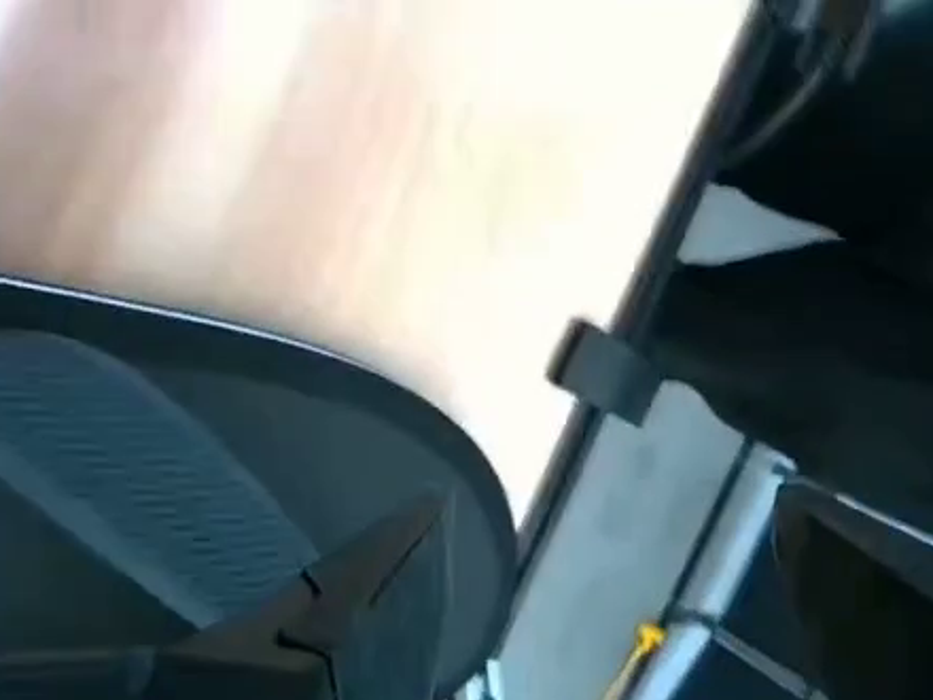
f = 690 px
sideways offset of the black sole at pixel (62, 488) from fingertips (centimeters) ... 8.6 left
